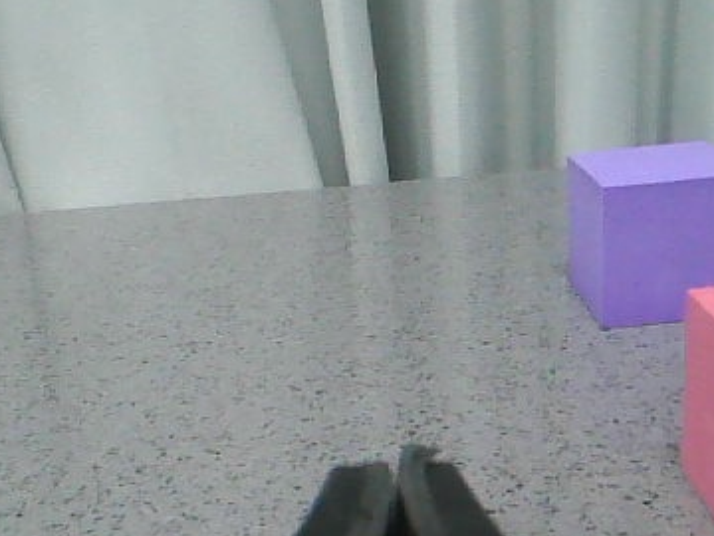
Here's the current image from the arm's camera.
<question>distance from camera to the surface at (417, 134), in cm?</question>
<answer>Around 65.3 centimetres.</answer>
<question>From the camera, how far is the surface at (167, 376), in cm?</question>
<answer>The depth is 38.9 centimetres.</answer>
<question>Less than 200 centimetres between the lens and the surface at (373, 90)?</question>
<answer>Yes.</answer>
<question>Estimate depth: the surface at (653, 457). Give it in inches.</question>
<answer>That's 11.7 inches.</answer>
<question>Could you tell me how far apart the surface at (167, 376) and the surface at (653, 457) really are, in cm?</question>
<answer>The distance is about 19.1 centimetres.</answer>
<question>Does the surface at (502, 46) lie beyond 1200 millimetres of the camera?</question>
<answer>No.</answer>
